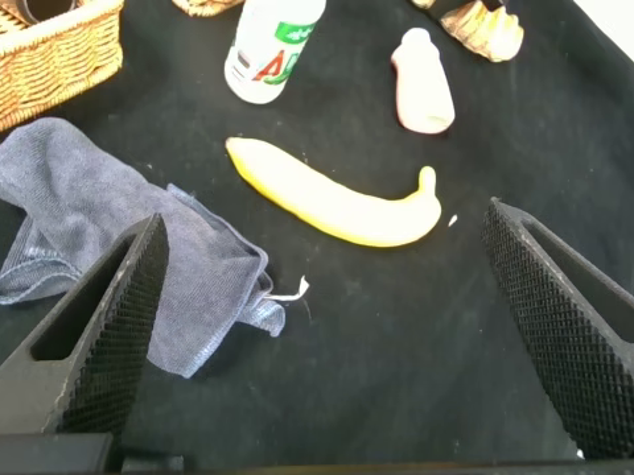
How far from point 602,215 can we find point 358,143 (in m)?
0.30

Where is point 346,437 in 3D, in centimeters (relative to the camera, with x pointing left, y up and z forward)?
(-1.9, -13.0, 27.8)

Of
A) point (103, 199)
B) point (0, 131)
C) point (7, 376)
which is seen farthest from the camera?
point (0, 131)

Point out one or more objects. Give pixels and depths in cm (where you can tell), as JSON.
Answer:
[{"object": "banana", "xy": [330, 198], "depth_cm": 31.2}, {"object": "cloth", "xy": [102, 238]}]

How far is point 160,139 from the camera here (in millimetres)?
311

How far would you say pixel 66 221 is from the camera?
22.8 centimetres

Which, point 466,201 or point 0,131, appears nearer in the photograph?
point 0,131

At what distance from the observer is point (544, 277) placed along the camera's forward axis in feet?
0.31

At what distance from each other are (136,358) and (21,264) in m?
0.19

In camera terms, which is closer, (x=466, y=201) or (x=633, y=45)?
(x=466, y=201)

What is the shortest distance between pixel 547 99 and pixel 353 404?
0.44 metres

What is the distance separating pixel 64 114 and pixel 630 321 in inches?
12.93

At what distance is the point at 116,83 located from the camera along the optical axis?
1.032 ft

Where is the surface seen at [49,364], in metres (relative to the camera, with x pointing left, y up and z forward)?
(0.046, -0.022, 0.070)

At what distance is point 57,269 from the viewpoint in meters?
0.24

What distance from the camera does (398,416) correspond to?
0.30m

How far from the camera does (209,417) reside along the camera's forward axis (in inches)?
9.89

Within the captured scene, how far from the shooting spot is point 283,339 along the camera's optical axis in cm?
28.8
